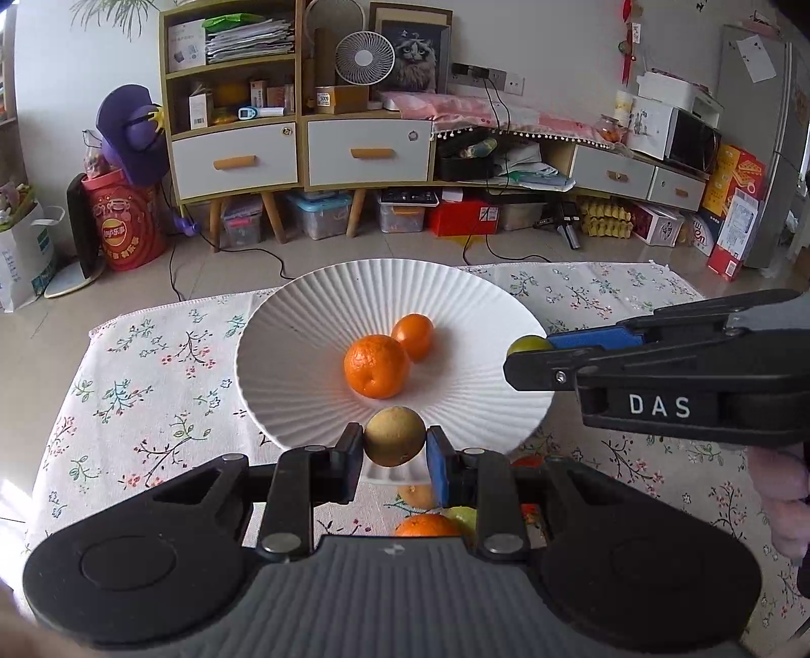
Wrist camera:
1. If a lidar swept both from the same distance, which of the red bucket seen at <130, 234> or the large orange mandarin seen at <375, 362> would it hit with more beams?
the red bucket
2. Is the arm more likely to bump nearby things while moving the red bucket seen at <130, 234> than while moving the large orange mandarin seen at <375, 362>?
yes
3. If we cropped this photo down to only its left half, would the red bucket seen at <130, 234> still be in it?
yes
